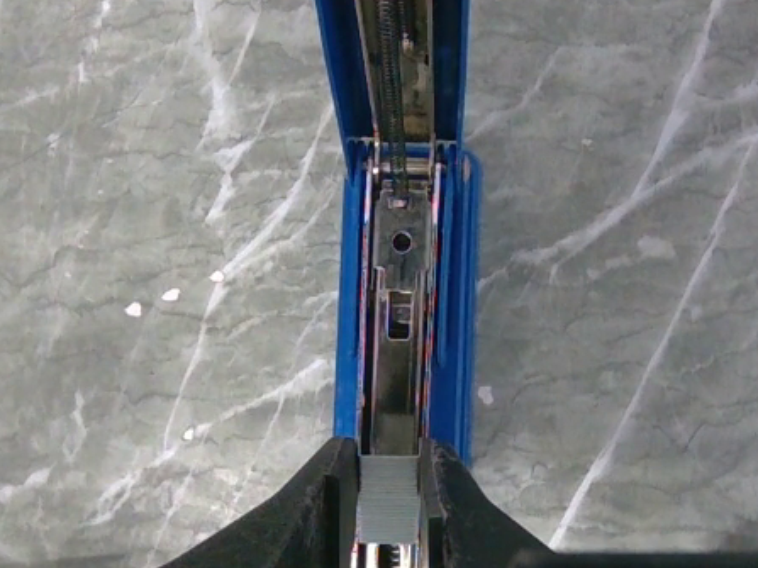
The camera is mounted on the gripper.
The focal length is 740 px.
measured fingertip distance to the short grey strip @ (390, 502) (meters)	0.014
